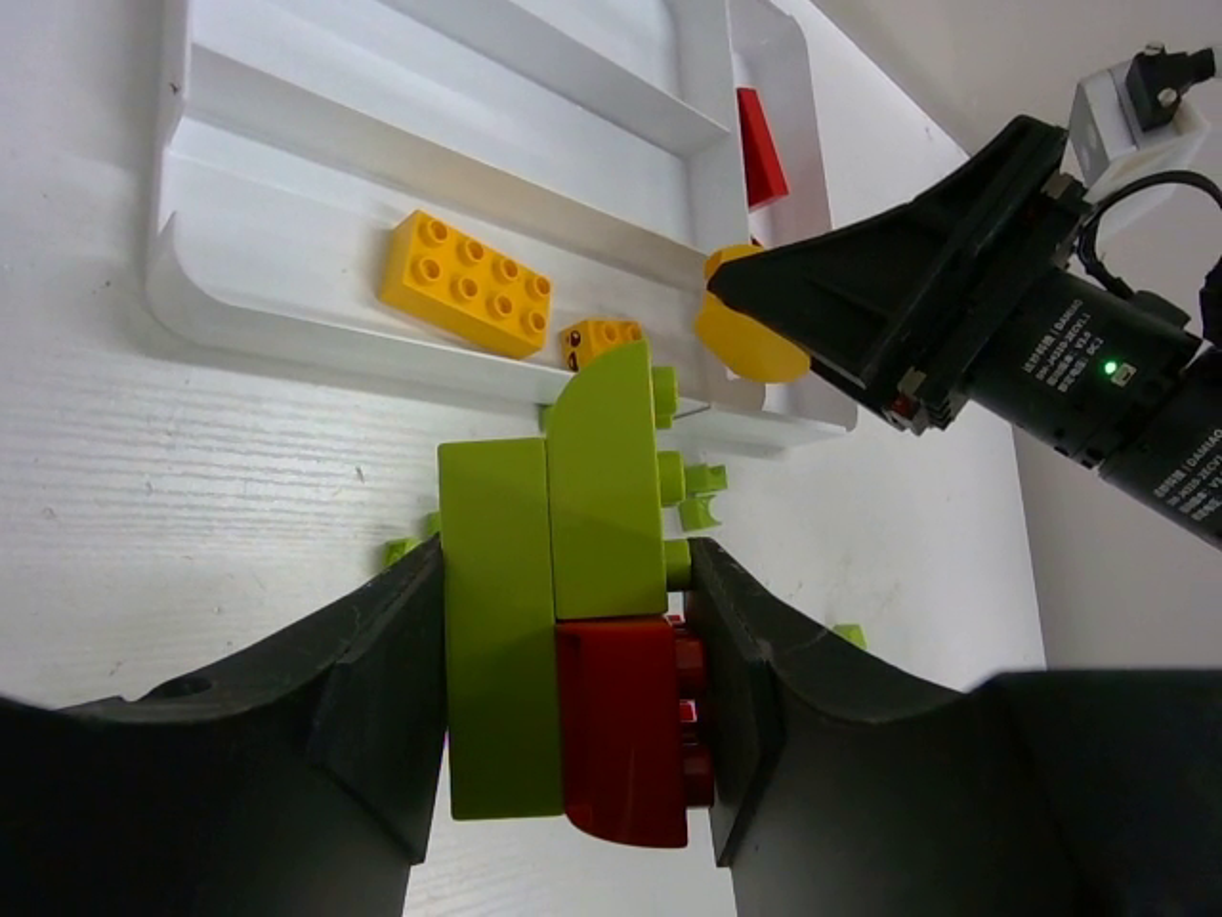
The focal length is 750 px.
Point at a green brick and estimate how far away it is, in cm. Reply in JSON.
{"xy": [503, 702], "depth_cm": 12.4}
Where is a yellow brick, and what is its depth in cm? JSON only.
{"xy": [443, 277], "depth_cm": 27.2}
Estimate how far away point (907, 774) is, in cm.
4.8
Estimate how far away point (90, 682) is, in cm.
19.8
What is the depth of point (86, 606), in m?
0.200
